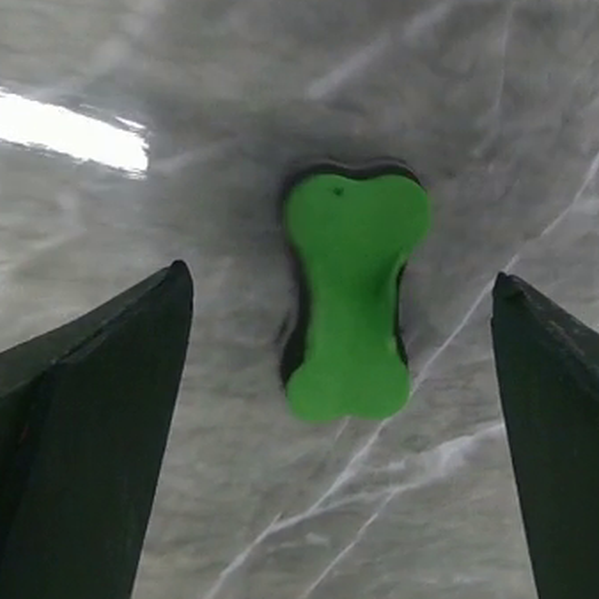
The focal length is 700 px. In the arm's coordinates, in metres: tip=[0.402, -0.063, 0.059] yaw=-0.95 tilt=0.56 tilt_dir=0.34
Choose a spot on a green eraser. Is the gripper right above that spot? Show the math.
Green eraser: at (357, 222)
Going straight down, the gripper lands at: (326, 237)
Offset right in the image ≈ 0.007 m
Offset up in the image ≈ 0.004 m
Image right, in the arm's axes = (cos(yaw), sin(yaw)) = (cos(-0.95), sin(-0.95)) = (0.582, -0.813)
Image up, in the arm's axes = (-sin(yaw), cos(yaw)) = (0.813, 0.582)
Move = offset right × image right + offset up × image up = 0.007 × (0.582, -0.813) + 0.004 × (0.813, 0.582) = (0.007, -0.003) m
New position = tip + move = (0.402, -0.063) + (0.007, -0.003) = (0.409, -0.066) m
Length of the move = √(0.007² + (-0.003)²) = 0.008 m
Lined up (within 0.02 m)? 0.008 < 0.02, so yes
